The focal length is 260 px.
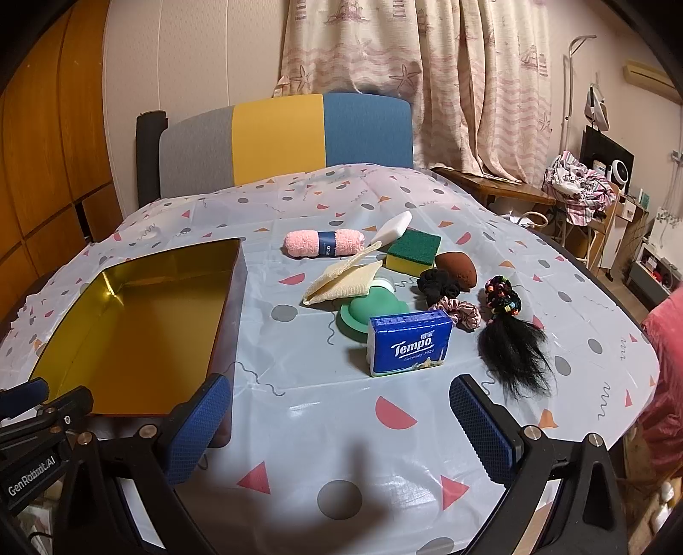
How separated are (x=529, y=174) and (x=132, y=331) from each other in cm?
177.3

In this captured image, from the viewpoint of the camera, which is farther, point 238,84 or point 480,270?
point 238,84

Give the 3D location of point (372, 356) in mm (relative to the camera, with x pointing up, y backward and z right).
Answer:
(-51, -226, 28)

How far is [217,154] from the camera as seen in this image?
0.882 meters

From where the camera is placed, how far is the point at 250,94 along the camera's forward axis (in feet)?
3.057

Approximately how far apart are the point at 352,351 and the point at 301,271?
0.167m

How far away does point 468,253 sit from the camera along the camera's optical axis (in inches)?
16.81

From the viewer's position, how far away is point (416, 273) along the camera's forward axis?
1.217 feet

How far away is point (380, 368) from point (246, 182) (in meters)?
0.995

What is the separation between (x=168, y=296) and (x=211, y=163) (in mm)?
842

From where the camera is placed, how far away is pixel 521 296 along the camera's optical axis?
11.91 inches

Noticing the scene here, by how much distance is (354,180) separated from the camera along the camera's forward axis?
70.6 centimetres

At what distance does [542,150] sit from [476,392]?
1.785 meters

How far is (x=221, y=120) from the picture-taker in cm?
82.8

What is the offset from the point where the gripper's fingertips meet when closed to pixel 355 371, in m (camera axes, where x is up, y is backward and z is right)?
(-0.031, -0.109, 0.014)

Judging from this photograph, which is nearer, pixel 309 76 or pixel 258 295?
pixel 258 295

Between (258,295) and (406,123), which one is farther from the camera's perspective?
(406,123)

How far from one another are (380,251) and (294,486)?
0.366 metres

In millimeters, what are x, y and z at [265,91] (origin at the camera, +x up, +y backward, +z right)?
(988, -928, -355)

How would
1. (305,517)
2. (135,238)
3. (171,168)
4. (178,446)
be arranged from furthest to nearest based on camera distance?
(171,168) → (135,238) → (305,517) → (178,446)

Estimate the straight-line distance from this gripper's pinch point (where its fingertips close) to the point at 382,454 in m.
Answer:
0.096

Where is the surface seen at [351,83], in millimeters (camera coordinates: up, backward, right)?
(940, -862, 52)

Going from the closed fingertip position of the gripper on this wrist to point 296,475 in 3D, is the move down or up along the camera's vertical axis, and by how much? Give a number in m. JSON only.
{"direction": "down", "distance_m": 0.092}

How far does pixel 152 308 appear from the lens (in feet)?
1.008

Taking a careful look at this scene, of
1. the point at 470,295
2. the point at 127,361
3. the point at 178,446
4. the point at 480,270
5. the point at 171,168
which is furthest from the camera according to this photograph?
the point at 171,168

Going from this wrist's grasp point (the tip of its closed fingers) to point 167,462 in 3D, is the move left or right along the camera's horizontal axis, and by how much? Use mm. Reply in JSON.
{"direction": "left", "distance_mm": 52}

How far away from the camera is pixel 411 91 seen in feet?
2.904
